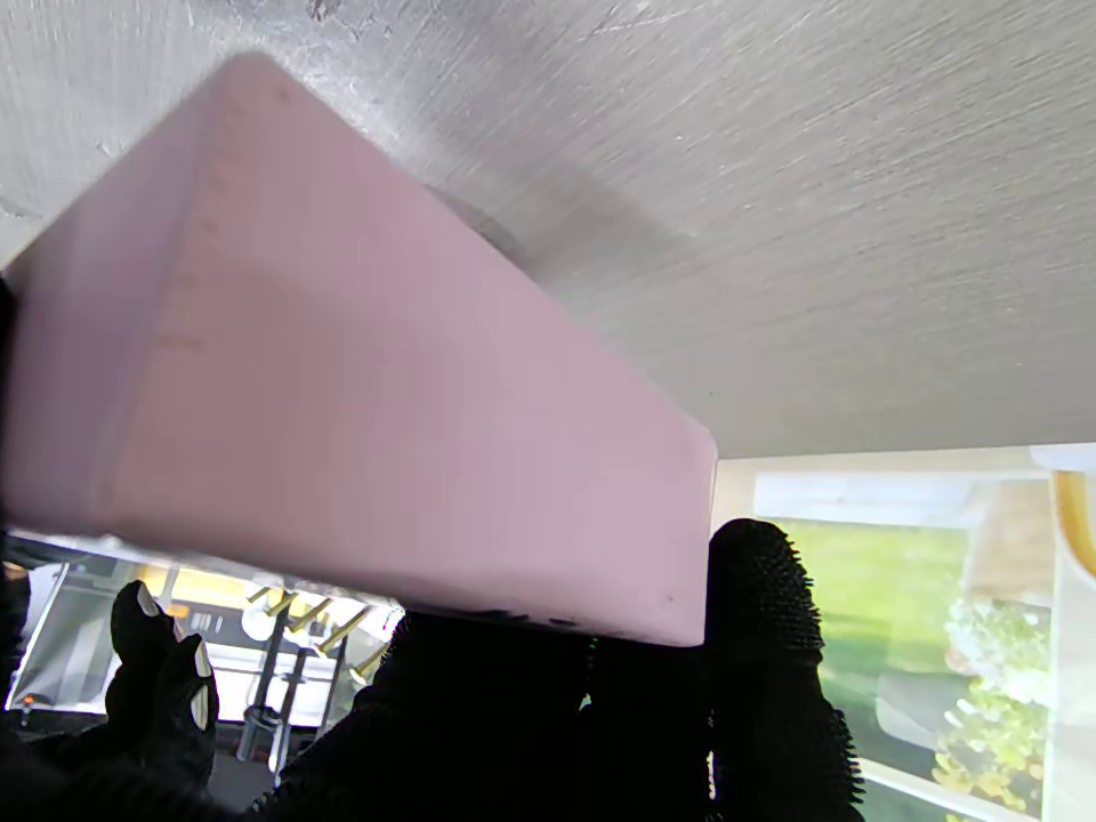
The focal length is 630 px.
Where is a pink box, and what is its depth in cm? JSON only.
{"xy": [316, 403], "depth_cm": 5.4}
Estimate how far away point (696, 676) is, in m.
0.108
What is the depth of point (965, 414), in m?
0.331
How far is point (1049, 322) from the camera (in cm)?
23.5
